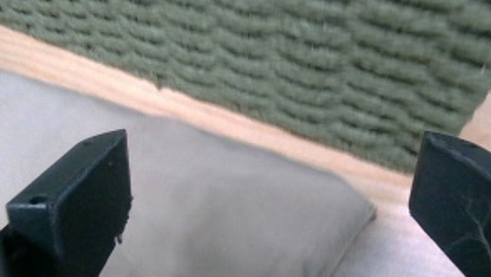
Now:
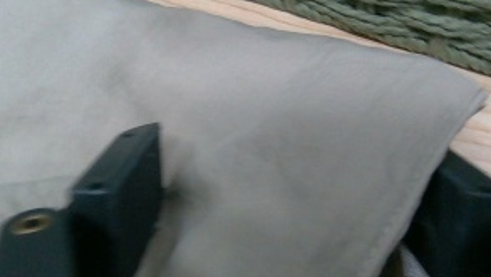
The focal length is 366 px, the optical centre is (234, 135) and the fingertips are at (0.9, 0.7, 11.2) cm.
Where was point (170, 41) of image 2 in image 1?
[146, 145]
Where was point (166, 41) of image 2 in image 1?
[143, 145]
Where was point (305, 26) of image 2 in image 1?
[257, 128]
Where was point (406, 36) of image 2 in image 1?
[333, 141]
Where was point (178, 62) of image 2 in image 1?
[152, 164]
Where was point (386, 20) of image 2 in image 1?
[317, 129]
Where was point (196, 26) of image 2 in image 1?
[168, 133]
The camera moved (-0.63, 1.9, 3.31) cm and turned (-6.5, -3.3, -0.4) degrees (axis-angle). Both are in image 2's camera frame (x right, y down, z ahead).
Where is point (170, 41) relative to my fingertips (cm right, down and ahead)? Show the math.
In image 1: (146, 145)
Lens distortion: small
With the camera's turn undone = (146, 145) rotated by (6.5, 3.3, 0.4) degrees = (168, 103)
Parallax in y = 103 - 41 = 62 px
Pixels from centre = 103 - 135 = -32 px
Depth = (focal length × move down - pixels from centre × move ahead) / parallax = (366 × 1.9 - (-32) × 3.31) / 62 = (695.4 - (-105.92)) / 62 = 801.32 / 62 = 12.9 cm
Right of the camera = (x - centre x) × depth / focal length = (170 - 234) × 12.9 / 366 = -2.3 cm
Down from the camera = (y - centre y) × depth / focal length = (41 - 135) × 12.9 / 366 = -3.3 cm
Offset = (right, down, depth) - fingertips = (-2.3, -3.3, 12.9) - (0.9, 0.7, 11.2) = (-3.2, -4.0, 1.7) cm
Is that point where the fingertips would close? no
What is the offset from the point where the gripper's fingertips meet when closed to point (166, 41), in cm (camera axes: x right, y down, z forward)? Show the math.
In image 1: (143, 145)
Lens distortion: small
With the camera's turn undone = (143, 145) rotated by (6.5, 3.3, 0.4) degrees = (165, 103)
Parallax in y = 103 - 41 = 62 px
Pixels from centre = 103 - 135 = -32 px
Depth = (focal length × move down - pixels from centre × move ahead) / parallax = (366 × 1.9 - (-32) × 3.31) / 62 = (695.4 - (-105.92)) / 62 = 801.32 / 62 = 12.9 cm
Right of the camera = (x - centre x) × depth / focal length = (166 - 234) × 12.9 / 366 = -2.4 cm
Down from the camera = (y - centre y) × depth / focal length = (41 - 135) × 12.9 / 366 = -3.3 cm
Offset = (right, down, depth) - fingertips = (-2.4, -3.3, 12.9) - (0.9, 0.7, 11.2) = (-3.3, -4.0, 1.7) cm
Is that point where the fingertips would close? no
